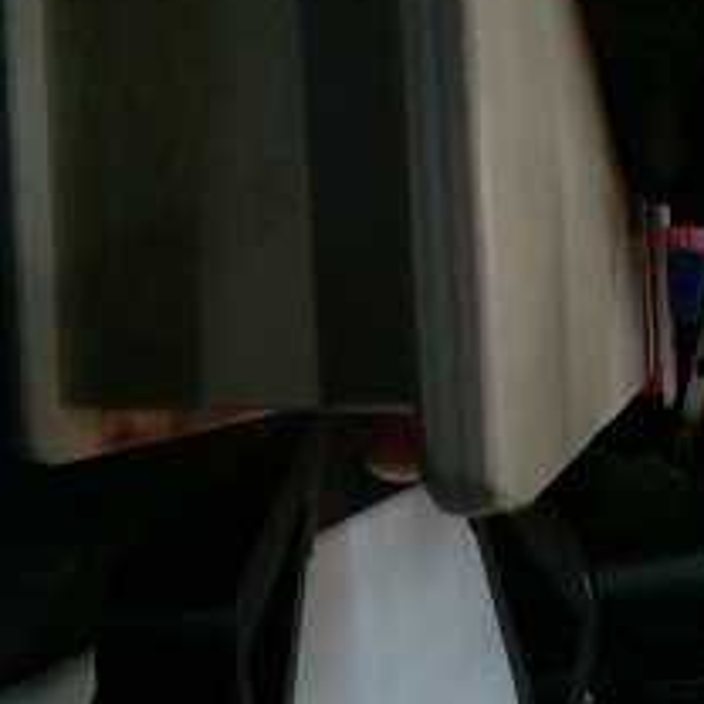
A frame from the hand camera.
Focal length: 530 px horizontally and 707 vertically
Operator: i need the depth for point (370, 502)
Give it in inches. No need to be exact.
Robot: 8 inches
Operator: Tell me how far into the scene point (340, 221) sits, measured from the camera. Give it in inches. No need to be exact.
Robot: 3 inches
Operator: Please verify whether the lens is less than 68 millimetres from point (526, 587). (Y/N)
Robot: N
